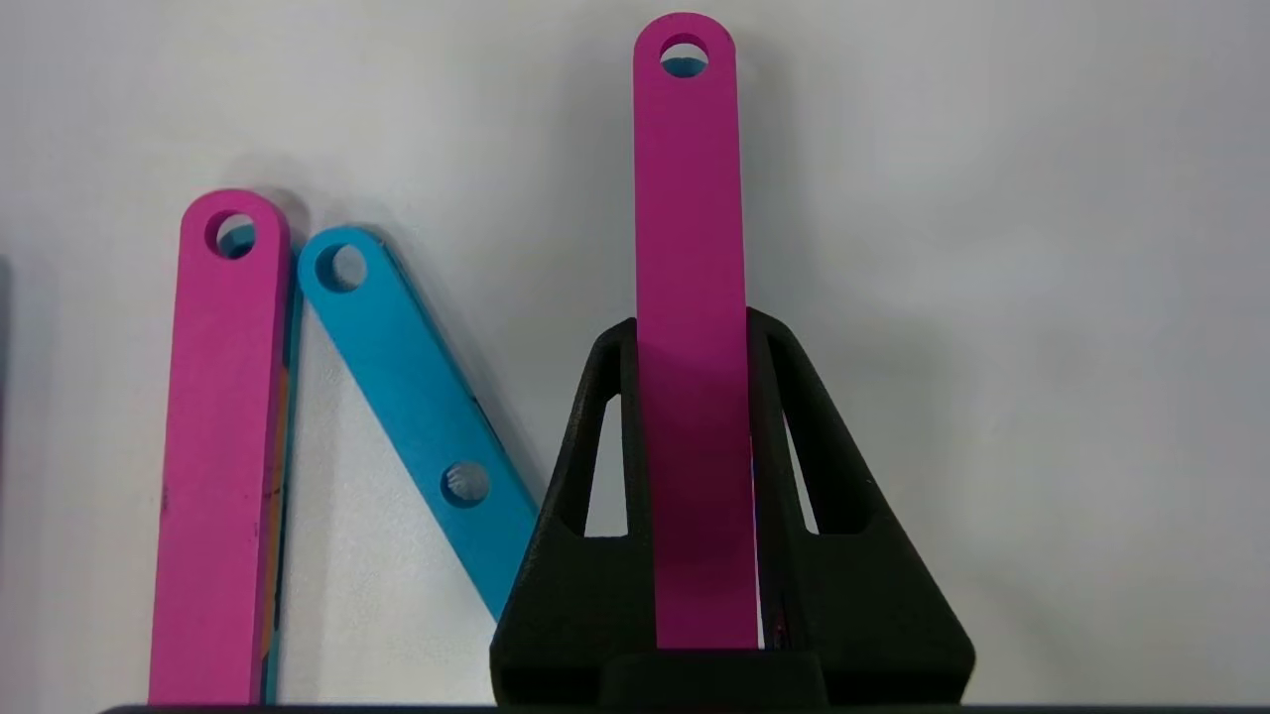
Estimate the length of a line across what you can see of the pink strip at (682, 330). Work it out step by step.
Real size ~ 2.0 cm
Endpoints: (637, 333), (747, 328)
Size in pixels = sqrt((747 - 637)**2 + (333 - 328)**2) = 110 px
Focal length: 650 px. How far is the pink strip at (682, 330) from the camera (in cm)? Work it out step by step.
Depth = focal length * real size / size in pixels = 650 * 2.0 / 110 = 11.8 cm
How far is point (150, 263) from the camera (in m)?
0.136
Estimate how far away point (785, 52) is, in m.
0.145
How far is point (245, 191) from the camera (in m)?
0.127
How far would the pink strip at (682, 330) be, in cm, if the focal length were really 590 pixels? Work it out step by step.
Depth = focal length * real size / size in pixels = 590 * 2.0 / 110 = 10.7 cm
